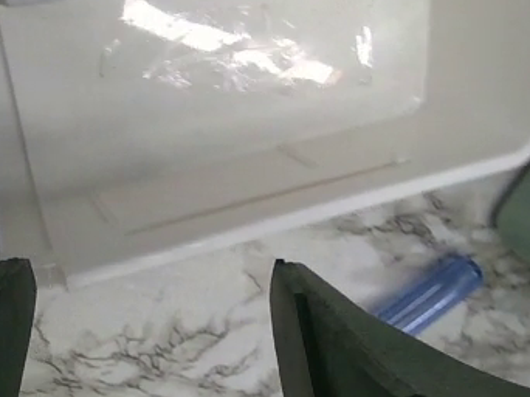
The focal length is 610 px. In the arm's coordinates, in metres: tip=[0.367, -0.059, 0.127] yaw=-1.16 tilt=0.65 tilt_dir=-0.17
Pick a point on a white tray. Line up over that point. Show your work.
White tray: pixel (298, 222)
Going straight down, the gripper lands at: (60, 166)
Offset right in the picture: about 0.073 m
Offset up in the picture: about -0.014 m
Picture right, in the arm's axes = (cos(yaw), sin(yaw)) = (cos(-1.16), sin(-1.16)) = (0.399, -0.917)
Picture up, in the arm's axes = (-sin(yaw), cos(yaw)) = (0.917, 0.399)
Move = offset right * picture right + offset up * picture up = 0.073 * (0.399, -0.917) + (-0.014) * (0.917, 0.399) = (0.016, -0.073) m
Target = tip + move = (0.367, -0.059) + (0.016, -0.073) = (0.383, -0.132) m
Length of the move = sqrt(0.016^2 + (-0.073)^2) = 0.075 m
Already lined up (within 0.02 m)? 0.075 >= 0.02, so no
